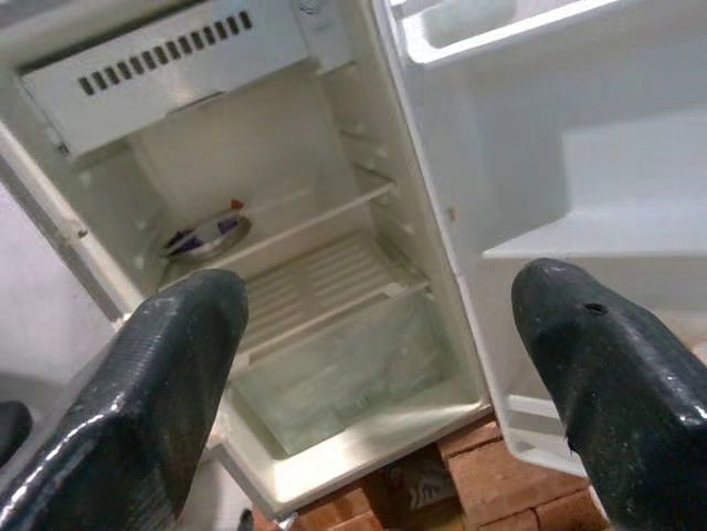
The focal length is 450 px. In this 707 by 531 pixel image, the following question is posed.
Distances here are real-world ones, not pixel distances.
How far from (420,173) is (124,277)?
1.273 feet

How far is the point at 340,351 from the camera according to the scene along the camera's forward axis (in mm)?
756

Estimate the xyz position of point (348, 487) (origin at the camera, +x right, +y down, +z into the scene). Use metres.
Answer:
(-0.012, 0.387, 0.779)

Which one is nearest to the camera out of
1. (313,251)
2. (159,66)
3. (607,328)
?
(607,328)

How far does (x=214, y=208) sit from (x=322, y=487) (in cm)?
53.5

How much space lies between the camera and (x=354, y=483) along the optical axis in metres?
0.780

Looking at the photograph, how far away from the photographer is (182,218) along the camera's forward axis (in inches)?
33.05

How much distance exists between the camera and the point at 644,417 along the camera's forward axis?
6.3 centimetres

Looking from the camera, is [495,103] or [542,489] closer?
[495,103]

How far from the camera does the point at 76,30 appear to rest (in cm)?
48.3

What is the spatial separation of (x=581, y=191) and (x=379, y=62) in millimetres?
248

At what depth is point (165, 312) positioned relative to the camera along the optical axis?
0.234 ft

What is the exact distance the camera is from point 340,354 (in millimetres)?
758

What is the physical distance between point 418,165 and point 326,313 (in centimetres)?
33.5

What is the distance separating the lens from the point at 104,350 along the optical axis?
2.58 inches

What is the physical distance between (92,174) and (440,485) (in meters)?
0.824

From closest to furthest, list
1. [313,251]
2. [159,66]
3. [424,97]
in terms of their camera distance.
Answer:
[424,97], [159,66], [313,251]

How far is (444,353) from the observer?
0.812m

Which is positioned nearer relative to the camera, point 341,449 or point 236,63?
point 236,63

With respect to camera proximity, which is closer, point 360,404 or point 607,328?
point 607,328

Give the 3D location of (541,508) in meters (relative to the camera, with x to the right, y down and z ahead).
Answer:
(0.297, 0.387, 0.709)

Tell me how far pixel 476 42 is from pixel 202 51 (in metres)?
0.334

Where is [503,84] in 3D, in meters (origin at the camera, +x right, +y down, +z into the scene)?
(0.143, -0.175, 0.433)
